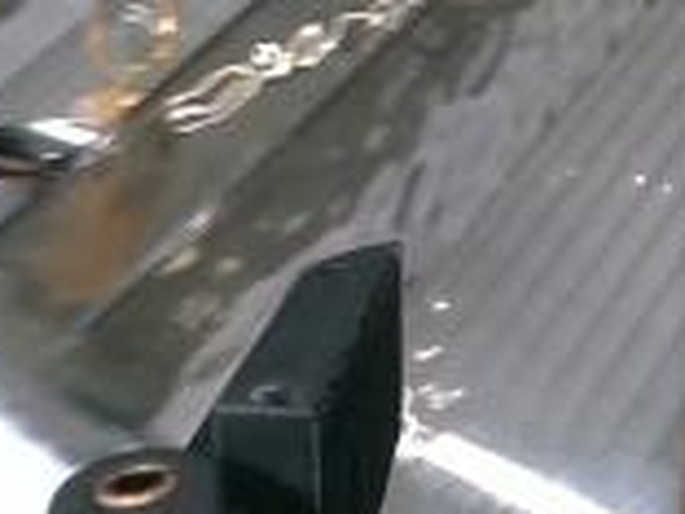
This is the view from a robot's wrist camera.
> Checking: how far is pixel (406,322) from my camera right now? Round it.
26 cm
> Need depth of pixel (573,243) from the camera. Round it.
26 cm
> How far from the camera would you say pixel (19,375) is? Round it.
22 cm
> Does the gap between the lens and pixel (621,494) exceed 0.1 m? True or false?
true
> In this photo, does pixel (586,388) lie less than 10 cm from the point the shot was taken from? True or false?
false
